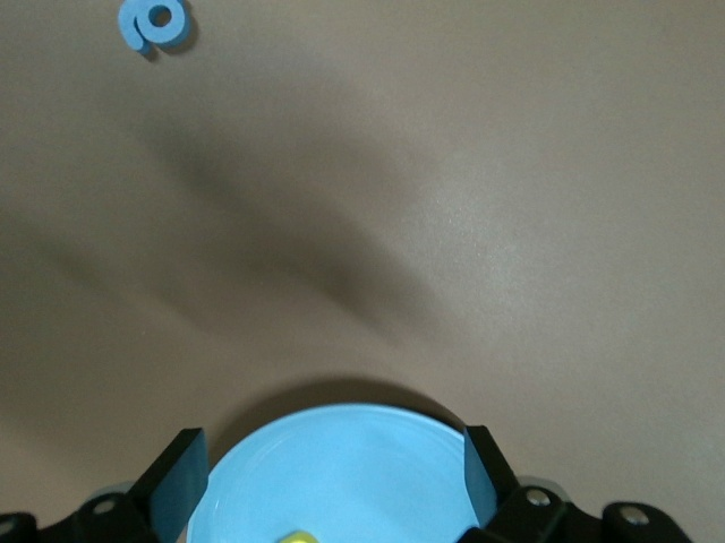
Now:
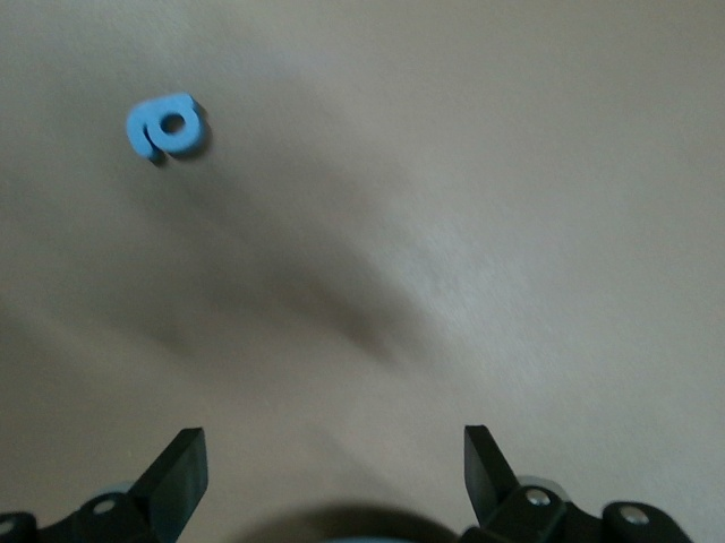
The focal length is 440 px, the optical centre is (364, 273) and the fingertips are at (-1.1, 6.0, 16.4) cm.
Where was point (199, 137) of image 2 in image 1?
[186, 30]
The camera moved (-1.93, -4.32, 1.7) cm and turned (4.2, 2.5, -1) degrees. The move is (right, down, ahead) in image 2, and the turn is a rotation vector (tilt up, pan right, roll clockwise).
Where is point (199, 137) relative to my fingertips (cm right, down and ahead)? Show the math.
Same point in image 1: (186, 30)
Lens distortion: small
Without the rotation = (186, 30) rotated by (-4.2, -2.5, 1) degrees = (174, 63)
Shift in y = 63 − 137 = -74 px
Pixels from centre = 63 − 273 = -210 px
Depth = (focal length × move down − pixels from centre × move ahead) ÷ shift = (440 × (-4.32) − (-210) × 1.7) ÷ (-74) = (-1900.8 − (-357)) ÷ (-74) = -1543.8 ÷ (-74) = 20.9 cm
Right of the camera = (x − centre x) × depth ÷ focal length = (199 − 364) × 20.9 ÷ 440 = -7.8 cm
Down from the camera = (y − centre y) × depth ÷ focal length = (137 − 273) × 20.9 ÷ 440 = -6.5 cm
Offset = (right, down, depth) − fingertips = (-7.8, -6.5, 20.9) − (-1.1, 6.0, 16.4) = (-6.7, -12.5, 4.5) cm
Would closing now pinch that exact spot? no
